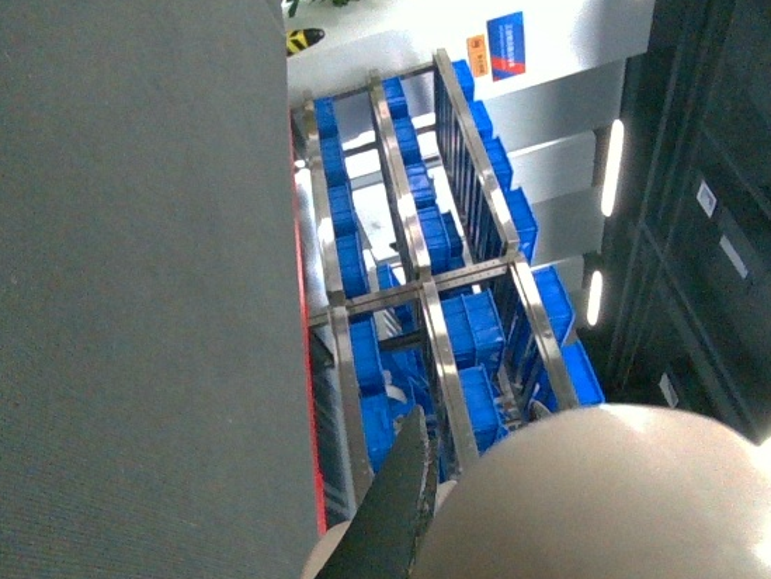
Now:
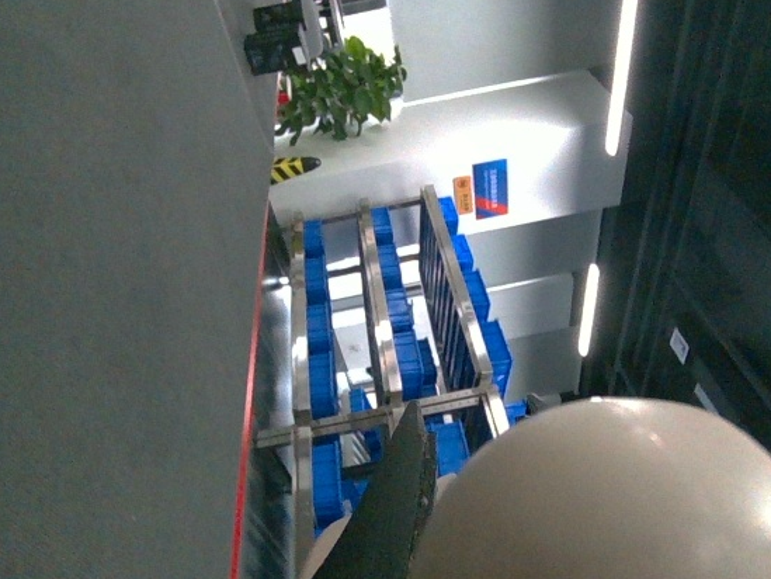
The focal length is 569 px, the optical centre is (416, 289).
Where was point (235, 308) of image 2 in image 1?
[275, 208]
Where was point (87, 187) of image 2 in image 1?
[127, 107]
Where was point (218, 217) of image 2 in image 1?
[245, 115]
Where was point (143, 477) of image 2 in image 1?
[229, 381]
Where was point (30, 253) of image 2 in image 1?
[95, 187]
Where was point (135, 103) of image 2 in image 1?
[150, 3]
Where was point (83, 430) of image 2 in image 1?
[174, 348]
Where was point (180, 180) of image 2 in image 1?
[206, 82]
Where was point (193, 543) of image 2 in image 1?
[277, 432]
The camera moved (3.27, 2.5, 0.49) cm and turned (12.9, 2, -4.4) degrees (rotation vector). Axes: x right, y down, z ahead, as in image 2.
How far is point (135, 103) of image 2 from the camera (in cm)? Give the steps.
Same point in image 1: (150, 3)
Lens distortion: small
Without the rotation = (150, 3) rotated by (-12.9, -2, 4.4) degrees = (166, 128)
Shift in x = 166 - 135 = 31 px
Pixels from centre = 166 - 416 = -250 px
Depth = (focal length * move right - pixels from centre * move ahead) / shift = (569 * 3.27 - (-250) * 0.49) / 31 = (1860.63 - (-122.5)) / 31 = 1983.13 / 31 = 64.0 cm
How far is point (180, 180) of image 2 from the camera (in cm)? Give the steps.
Same point in image 1: (206, 82)
Lens distortion: small
Without the rotation = (206, 82) rotated by (-12.9, -2, 4.4) degrees = (207, 201)
Shift in x = 207 - 180 = 27 px
Pixels from centre = 207 - 416 = -209 px
Depth = (focal length * move right - pixels from centre * move ahead) / shift = (569 * 3.27 - (-209) * 0.49) / 27 = (1860.63 - (-102.41)) / 27 = 1963.04 / 27 = 72.7 cm
